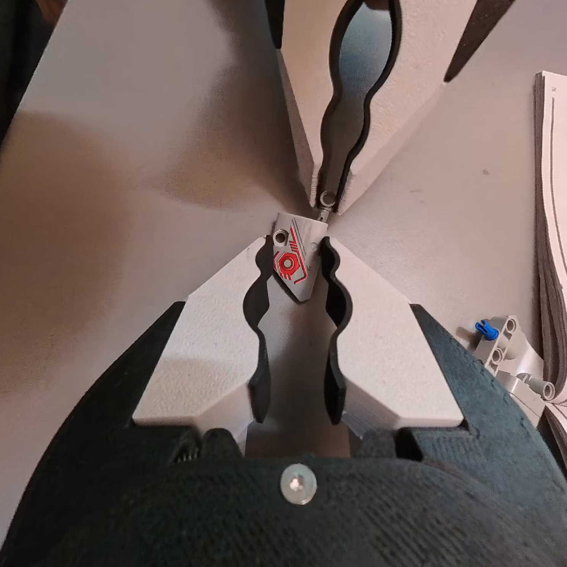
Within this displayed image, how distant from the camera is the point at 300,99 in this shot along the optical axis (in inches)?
4.59

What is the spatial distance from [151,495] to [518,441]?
6.6 centimetres

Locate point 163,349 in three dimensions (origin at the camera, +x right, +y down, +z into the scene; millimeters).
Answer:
(-30, 16, 80)

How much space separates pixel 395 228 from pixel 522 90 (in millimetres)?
129

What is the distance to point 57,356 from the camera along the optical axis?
14.4 centimetres

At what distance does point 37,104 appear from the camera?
0.569ft

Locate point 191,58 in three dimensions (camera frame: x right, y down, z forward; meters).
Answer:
(-0.055, -0.137, 0.182)

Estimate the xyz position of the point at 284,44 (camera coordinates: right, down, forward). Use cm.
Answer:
(0.1, -8.8, 10.8)

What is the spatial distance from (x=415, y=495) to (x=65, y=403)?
14.6 cm

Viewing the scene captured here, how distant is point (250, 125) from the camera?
17.2cm

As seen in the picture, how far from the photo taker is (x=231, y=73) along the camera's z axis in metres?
0.18

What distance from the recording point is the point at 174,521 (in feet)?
0.16

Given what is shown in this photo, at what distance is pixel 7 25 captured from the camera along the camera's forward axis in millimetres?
170

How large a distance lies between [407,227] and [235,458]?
14.1 centimetres

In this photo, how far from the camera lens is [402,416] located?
64 millimetres

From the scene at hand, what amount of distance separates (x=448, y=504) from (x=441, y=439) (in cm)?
1.3

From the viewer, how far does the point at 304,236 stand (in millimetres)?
143

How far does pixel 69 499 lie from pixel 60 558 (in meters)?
0.01
